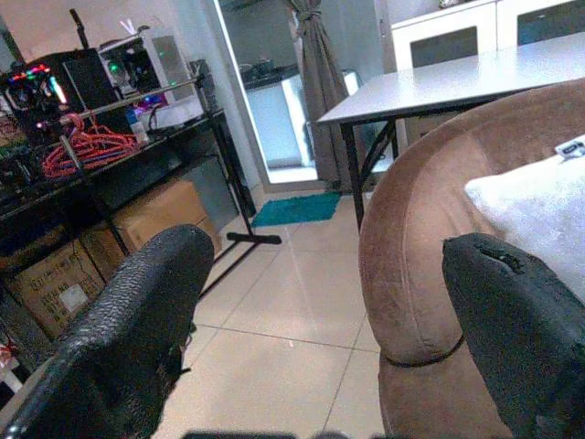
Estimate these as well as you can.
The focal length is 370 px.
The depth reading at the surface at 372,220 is 66.8 cm.
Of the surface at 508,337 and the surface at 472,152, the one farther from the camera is the surface at 472,152.
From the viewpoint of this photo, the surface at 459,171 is 69.5 cm away.
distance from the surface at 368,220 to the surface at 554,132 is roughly 38.8 cm
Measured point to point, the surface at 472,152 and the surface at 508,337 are 72.1 cm apart.
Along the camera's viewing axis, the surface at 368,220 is 67.4 cm out.
